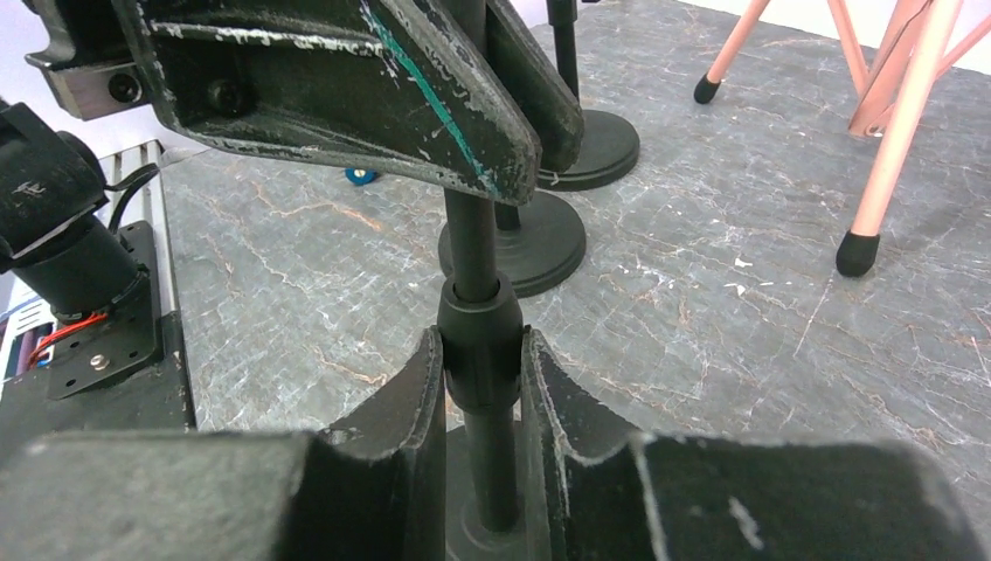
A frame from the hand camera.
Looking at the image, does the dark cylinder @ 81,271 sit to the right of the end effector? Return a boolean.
False
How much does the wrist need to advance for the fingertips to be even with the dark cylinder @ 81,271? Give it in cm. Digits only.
15.0
